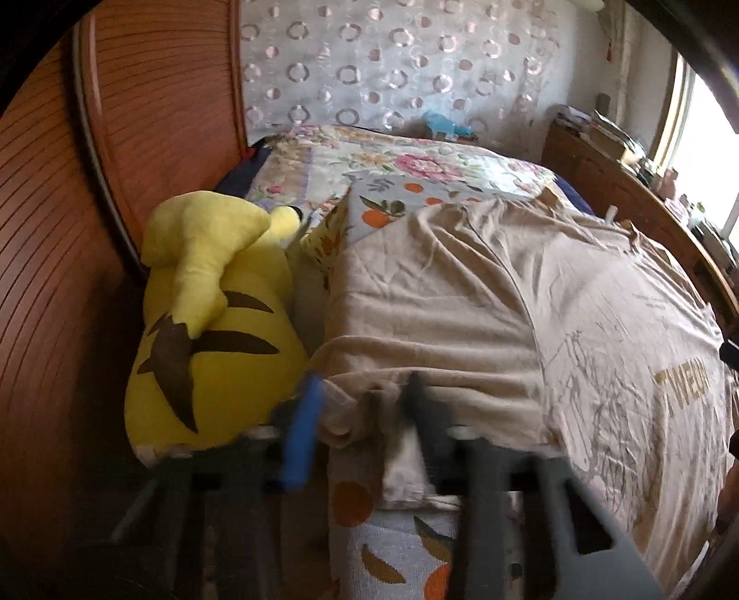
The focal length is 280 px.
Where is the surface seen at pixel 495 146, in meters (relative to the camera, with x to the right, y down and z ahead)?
(0.986, -1.220, 1.696)

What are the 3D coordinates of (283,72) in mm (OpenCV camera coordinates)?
(-497, -1505, 1278)

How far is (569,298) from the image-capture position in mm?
176

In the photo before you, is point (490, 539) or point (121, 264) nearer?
point (490, 539)

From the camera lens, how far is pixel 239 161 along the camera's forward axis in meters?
0.878

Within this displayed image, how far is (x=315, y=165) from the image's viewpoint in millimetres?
820

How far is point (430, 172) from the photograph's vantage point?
91.0 cm

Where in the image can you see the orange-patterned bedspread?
(393, 559)

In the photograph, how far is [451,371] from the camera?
13.6 cm

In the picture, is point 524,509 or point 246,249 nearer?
point 524,509

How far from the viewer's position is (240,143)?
86.1 cm

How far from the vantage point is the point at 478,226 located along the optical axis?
8.73 inches

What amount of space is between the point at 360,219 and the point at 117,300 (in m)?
0.482

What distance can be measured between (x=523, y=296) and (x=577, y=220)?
8.13 inches

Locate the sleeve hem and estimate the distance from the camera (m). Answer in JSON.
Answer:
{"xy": [356, 406], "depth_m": 0.118}

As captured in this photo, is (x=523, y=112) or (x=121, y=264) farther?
(x=523, y=112)

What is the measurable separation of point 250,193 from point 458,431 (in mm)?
713

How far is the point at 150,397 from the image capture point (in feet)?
0.654

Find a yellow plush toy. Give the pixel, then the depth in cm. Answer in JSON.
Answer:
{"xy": [208, 323], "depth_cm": 23.4}

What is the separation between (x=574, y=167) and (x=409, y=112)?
1224 mm
